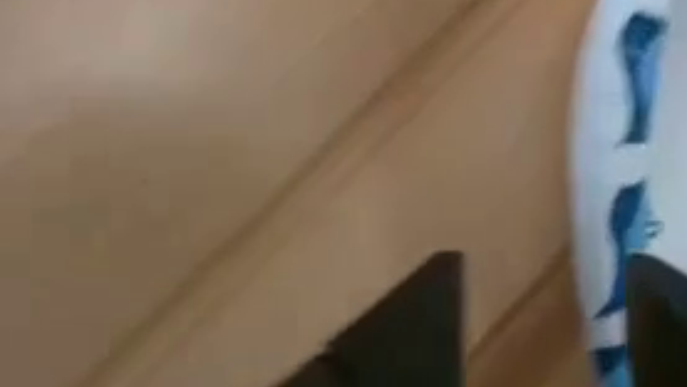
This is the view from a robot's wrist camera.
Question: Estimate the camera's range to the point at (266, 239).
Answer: 6 in or so.

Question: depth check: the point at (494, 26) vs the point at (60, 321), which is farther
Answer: The point at (494, 26) sits farther back.

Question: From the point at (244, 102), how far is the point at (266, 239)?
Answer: Looks like 1 in.

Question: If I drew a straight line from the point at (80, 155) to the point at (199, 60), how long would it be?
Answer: approx 1 in

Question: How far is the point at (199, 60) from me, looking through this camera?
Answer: About 5 in.

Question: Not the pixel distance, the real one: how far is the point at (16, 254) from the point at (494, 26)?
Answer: Best guess: 4 in.

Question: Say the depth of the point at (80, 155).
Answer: Its depth is about 5 in.

